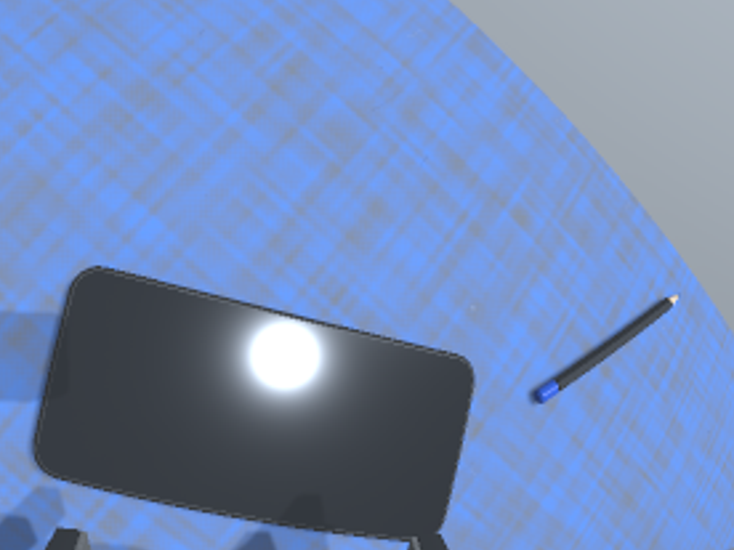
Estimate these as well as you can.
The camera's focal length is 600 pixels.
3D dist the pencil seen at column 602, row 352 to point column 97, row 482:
22 cm
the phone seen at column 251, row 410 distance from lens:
20 cm
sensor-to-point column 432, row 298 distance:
24 cm
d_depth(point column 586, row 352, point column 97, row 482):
9 cm
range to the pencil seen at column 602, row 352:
26 cm
